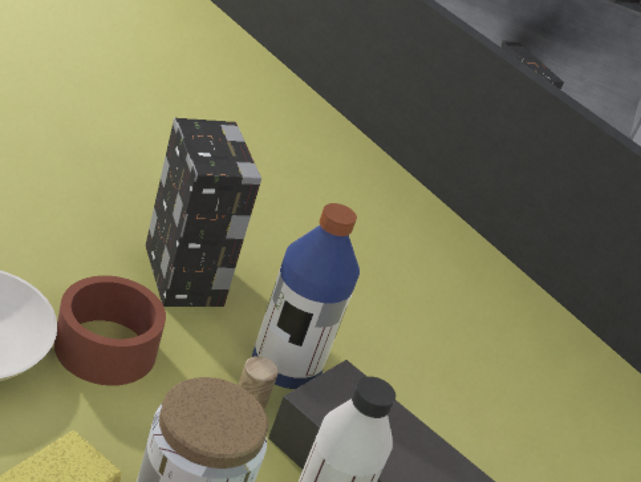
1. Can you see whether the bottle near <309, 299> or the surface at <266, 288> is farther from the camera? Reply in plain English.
Of the bottle near <309, 299> and the surface at <266, 288>, the one sitting further away is the surface at <266, 288>.
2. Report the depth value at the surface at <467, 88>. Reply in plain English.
Looking through the camera, the surface at <467, 88> is about 127.0 centimeters away.
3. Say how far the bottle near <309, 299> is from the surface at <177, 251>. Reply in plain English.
The vector from the bottle near <309, 299> to the surface at <177, 251> has a length of 14.6 centimeters.
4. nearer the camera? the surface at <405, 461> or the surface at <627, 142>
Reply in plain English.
When the surface at <405, 461> and the surface at <627, 142> are compared by distance to the camera, the closer is the surface at <405, 461>.
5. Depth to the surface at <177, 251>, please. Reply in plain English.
The surface at <177, 251> sits 99.0 centimeters from the camera.
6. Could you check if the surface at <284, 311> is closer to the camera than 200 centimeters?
Yes
